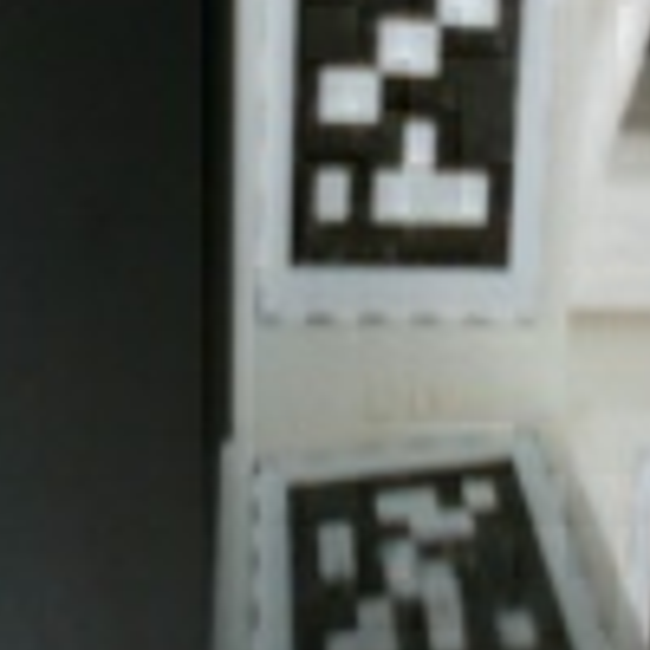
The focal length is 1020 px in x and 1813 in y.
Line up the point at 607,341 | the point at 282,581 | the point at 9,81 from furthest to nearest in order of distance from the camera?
the point at 9,81 > the point at 607,341 > the point at 282,581

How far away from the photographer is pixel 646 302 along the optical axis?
0.318 ft

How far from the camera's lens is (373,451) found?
0.298ft

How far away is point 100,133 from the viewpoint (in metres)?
0.19

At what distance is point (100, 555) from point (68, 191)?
0.135 ft

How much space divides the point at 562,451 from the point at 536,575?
20 millimetres

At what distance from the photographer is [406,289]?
89mm

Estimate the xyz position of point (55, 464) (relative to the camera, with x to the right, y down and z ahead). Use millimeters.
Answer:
(-51, 15, 197)

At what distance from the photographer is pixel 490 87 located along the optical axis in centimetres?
8.6

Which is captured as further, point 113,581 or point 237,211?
point 113,581

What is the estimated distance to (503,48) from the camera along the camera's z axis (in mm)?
85

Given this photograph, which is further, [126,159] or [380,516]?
[126,159]

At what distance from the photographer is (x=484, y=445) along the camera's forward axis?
0.09m

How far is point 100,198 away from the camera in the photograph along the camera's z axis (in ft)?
0.62

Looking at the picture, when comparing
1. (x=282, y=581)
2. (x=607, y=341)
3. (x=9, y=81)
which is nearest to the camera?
(x=282, y=581)

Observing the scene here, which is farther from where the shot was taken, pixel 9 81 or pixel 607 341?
pixel 9 81

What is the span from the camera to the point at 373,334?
0.09m

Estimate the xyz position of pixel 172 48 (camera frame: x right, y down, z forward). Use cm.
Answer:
(-2.7, -2.8, 18.4)

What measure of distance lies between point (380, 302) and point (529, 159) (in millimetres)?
15

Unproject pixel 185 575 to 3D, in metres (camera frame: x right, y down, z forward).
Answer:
(-0.027, 0.027, 0.203)

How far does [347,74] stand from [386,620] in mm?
28

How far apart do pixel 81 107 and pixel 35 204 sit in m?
0.01
